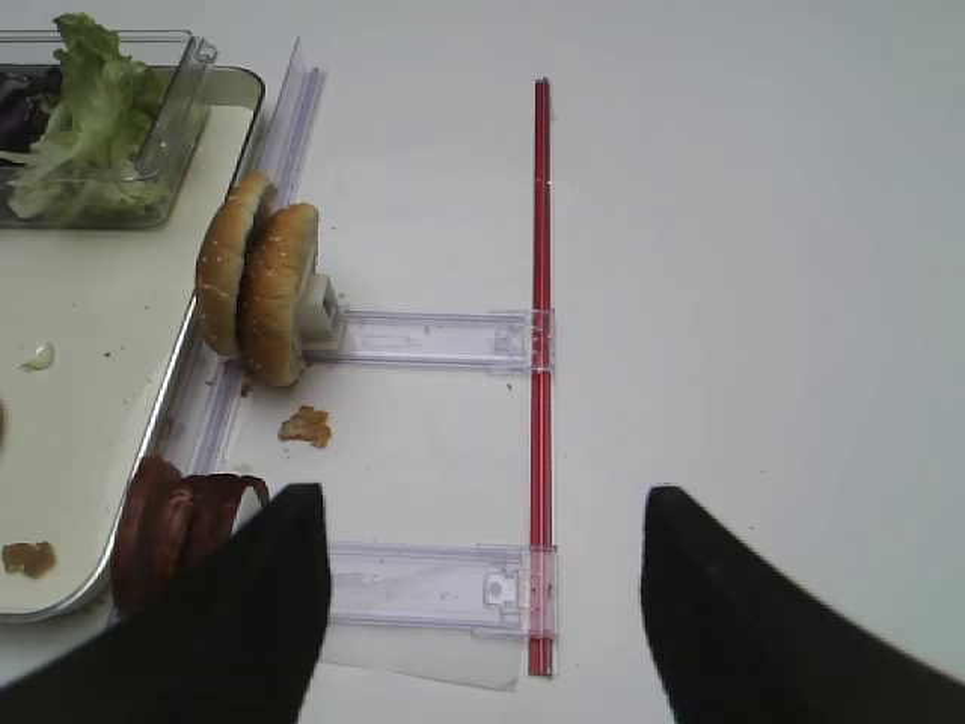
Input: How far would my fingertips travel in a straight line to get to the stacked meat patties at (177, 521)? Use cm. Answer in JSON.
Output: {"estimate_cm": 20.5}
